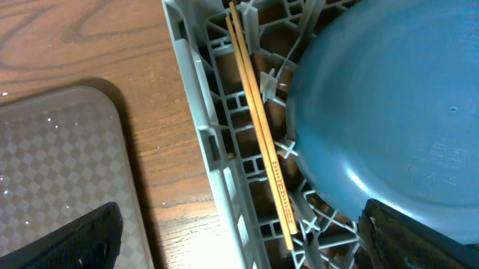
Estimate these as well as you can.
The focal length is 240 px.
If we only count the gripper's forward direction, how far is the light blue bowl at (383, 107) from the fingertips?
(1) 12.8 cm (2) 7.8 cm

(2)

For the next grasp on the light blue bowl, shift left or shift right?
(1) right (2) left

(1)

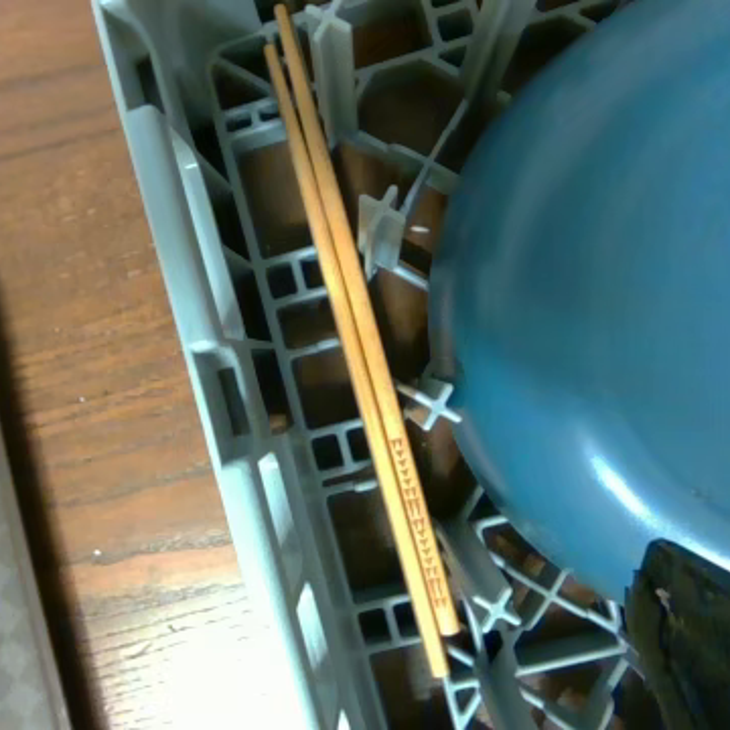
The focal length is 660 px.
If we only count the gripper's forward direction, how far is the light blue bowl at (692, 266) from the fingertips?
(1) 8.0 cm (2) 11.7 cm (3) 5.5 cm

(1)

For the next grasp on the light blue bowl, shift left or shift right?
(1) right (2) left

(1)

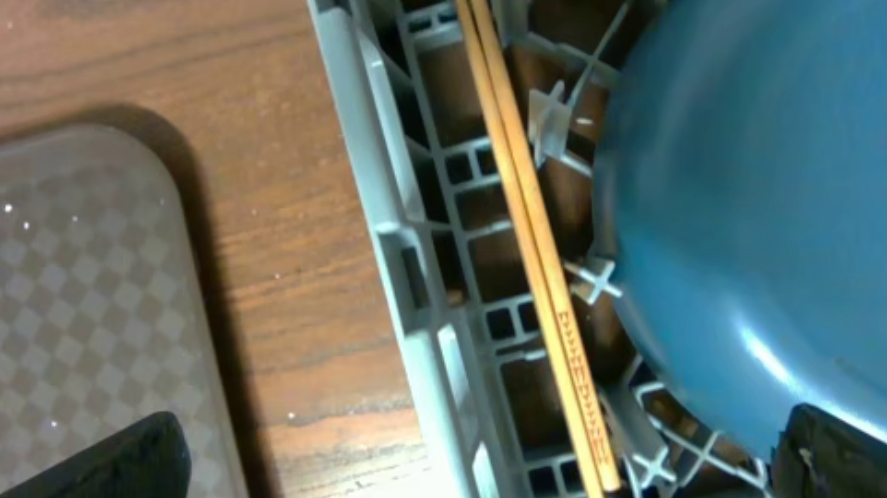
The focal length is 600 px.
If we only count the gripper's forward direction, how far is the light blue bowl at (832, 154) from the fingertips?
(1) 8.1 cm (2) 4.1 cm (3) 5.7 cm (4) 2.9 cm

(1)

For the next grasp on the light blue bowl, shift left or shift right?
(1) right (2) left

(1)

